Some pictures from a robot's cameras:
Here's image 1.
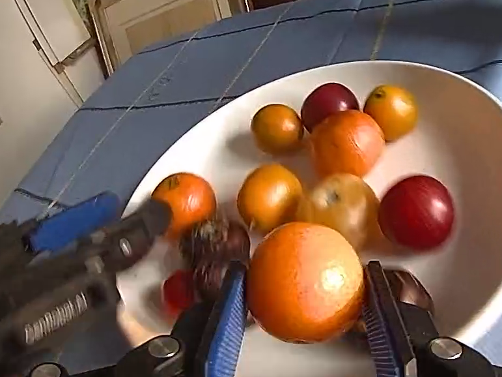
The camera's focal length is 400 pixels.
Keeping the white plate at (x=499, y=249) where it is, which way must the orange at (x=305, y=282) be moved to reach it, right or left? Right.
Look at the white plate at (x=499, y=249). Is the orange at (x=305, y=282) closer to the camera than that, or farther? Closer.
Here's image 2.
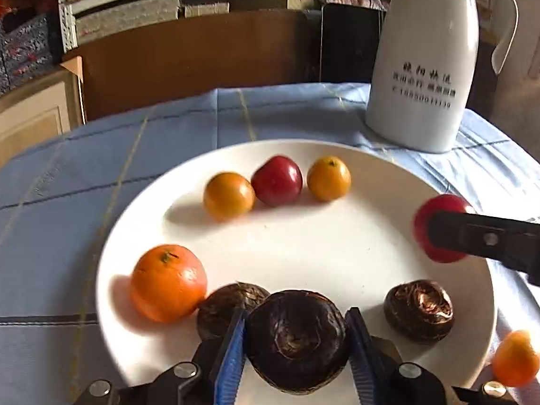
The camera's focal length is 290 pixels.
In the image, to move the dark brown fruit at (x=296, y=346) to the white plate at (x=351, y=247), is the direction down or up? Up.
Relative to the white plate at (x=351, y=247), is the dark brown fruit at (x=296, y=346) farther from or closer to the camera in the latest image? Closer.
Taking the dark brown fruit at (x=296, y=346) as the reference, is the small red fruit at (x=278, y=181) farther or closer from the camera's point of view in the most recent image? Farther.
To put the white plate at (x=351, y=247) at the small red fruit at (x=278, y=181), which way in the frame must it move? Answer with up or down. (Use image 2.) Up.
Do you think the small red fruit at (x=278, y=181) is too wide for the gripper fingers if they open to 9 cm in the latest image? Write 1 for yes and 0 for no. 0
